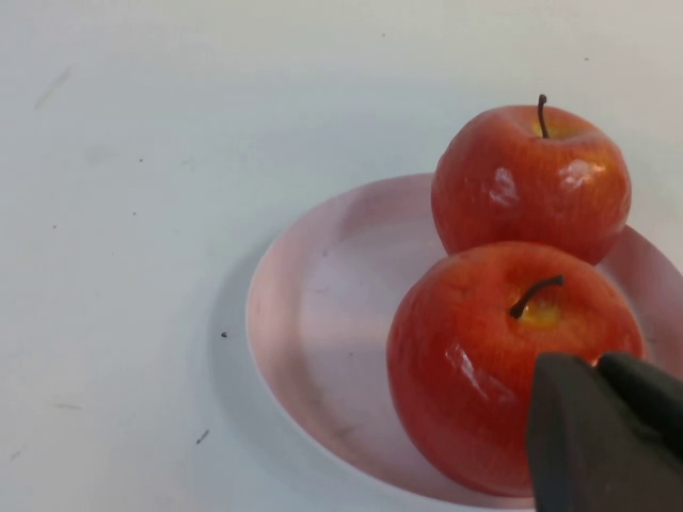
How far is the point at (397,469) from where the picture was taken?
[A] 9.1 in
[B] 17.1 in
[A] 9.1 in
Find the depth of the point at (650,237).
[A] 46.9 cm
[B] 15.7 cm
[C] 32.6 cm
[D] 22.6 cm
[C] 32.6 cm
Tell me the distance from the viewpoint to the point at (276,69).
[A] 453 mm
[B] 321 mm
[A] 453 mm
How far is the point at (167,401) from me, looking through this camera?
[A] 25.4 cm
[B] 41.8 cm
[A] 25.4 cm
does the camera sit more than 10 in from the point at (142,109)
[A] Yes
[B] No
[A] Yes
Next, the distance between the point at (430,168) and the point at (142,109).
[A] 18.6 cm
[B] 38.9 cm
[A] 18.6 cm
